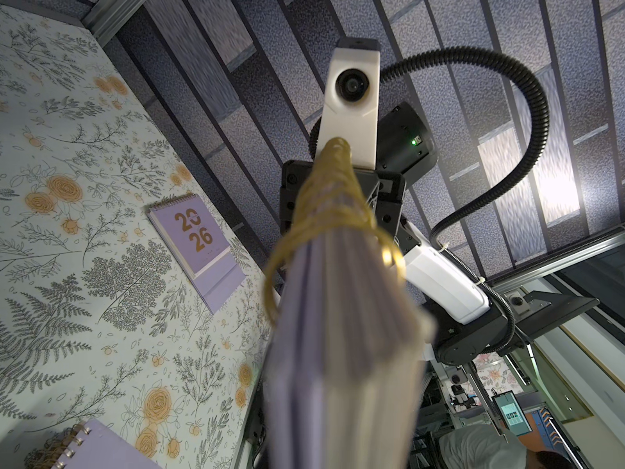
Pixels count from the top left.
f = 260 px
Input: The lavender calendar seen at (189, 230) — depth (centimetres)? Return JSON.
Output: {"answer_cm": 53.0}
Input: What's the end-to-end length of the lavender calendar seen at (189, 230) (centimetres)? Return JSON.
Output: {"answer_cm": 21.8}
